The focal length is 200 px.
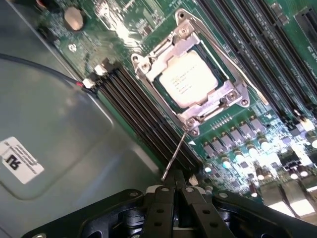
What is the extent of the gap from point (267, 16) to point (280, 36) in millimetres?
18

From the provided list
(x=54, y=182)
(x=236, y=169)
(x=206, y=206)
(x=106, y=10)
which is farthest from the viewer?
(x=236, y=169)

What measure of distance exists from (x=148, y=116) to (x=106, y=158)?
6.0 cm

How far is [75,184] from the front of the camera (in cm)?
14.5

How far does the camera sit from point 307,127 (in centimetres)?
15.6

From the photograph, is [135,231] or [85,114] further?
[85,114]

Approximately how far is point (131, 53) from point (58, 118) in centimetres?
9.0

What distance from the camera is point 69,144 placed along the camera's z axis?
0.160 metres

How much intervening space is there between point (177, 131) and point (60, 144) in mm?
112

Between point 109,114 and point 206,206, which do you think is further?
point 109,114

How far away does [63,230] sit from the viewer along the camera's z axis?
0.073 metres

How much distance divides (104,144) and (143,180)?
0.188 ft

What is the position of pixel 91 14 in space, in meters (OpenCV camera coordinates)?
(-0.063, -0.102, 0.183)

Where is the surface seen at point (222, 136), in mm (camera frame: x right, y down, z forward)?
(63, 15, 192)

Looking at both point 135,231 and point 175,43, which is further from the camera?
point 175,43

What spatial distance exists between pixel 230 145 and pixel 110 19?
6.64 inches

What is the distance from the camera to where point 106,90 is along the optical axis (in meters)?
0.206

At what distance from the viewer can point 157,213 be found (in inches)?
3.26

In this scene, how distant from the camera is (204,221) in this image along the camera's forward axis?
0.077m

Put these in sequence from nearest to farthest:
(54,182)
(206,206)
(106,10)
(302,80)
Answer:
(206,206)
(54,182)
(302,80)
(106,10)

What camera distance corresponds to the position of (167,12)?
0.545 ft

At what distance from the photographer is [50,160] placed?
0.140m

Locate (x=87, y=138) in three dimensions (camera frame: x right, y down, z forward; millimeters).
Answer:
(-65, 15, 179)
